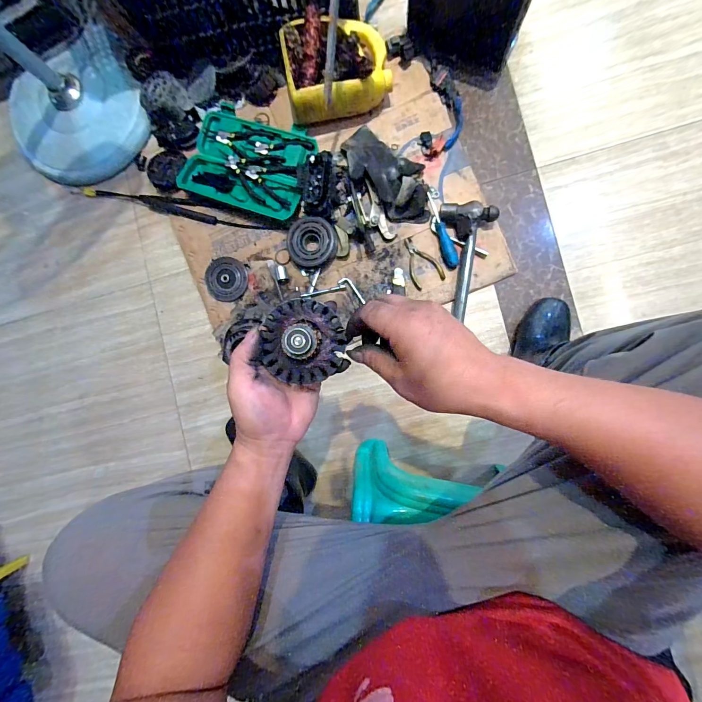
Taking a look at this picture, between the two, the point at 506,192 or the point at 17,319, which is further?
the point at 17,319

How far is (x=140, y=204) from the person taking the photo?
0.853 m

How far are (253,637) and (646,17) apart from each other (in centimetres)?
129.5

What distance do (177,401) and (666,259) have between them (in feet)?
3.809

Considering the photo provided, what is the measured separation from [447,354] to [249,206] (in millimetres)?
717

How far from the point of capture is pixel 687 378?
0.885 ft

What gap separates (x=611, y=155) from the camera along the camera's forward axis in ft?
2.323

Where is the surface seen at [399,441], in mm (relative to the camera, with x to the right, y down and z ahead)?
(113, 211, 767)

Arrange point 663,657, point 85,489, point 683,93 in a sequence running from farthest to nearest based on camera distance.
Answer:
point 85,489 → point 683,93 → point 663,657

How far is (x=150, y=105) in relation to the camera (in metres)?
0.802

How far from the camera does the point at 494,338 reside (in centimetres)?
75.5

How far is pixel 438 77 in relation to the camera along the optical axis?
29.48 inches

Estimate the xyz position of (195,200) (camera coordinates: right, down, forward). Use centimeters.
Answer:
(-38.4, -37.1, 81.2)

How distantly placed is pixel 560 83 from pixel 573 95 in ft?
0.131

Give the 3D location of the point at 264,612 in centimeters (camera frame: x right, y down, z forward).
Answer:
(-9.1, 27.6, 34.8)

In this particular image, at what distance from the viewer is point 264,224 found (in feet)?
2.605

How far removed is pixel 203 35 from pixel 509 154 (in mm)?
737

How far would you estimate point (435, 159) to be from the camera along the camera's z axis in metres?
0.748

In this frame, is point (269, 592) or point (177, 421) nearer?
point (269, 592)

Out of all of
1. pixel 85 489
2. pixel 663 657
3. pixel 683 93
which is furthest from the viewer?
pixel 85 489

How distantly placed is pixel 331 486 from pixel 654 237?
89.8 centimetres

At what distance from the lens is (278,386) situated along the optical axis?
31.4cm
